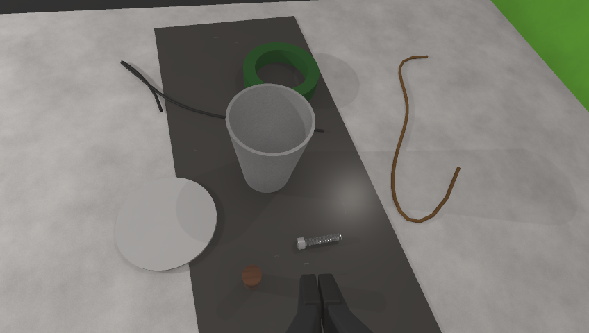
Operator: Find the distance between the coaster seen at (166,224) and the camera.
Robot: It's 30.6 cm away.
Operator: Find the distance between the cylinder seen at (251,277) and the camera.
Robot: It's 25.0 cm away.
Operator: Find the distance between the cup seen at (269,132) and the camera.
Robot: It's 33.0 cm away.
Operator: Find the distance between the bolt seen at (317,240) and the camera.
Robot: It's 31.3 cm away.
